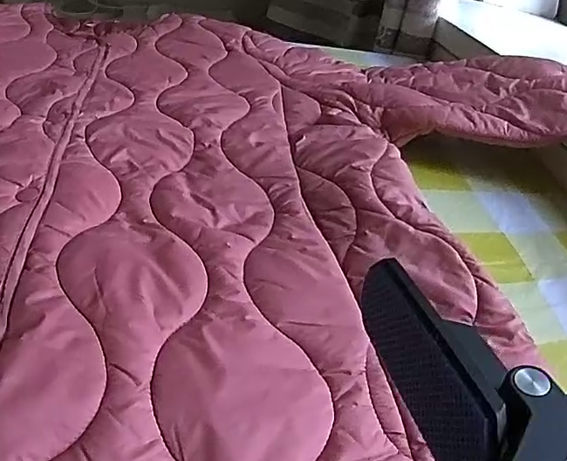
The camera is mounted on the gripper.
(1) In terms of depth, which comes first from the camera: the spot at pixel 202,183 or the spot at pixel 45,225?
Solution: spot at pixel 45,225
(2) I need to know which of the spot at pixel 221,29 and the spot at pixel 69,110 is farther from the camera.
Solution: spot at pixel 221,29
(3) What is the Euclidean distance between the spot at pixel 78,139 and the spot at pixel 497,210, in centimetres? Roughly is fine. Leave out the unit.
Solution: 35
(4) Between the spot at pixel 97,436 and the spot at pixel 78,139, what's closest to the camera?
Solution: spot at pixel 97,436
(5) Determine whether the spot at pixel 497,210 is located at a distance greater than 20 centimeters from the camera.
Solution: Yes
